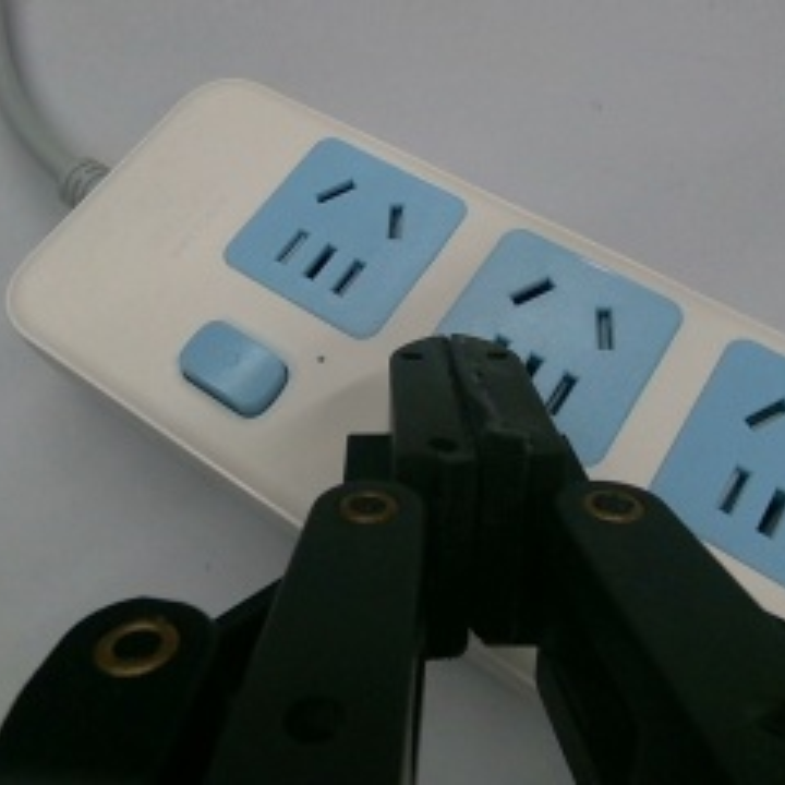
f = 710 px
Query: Set the gripper width for the blue switch at 233,367: how wide is it, in cm? Round it.
Result: approximately 1 cm
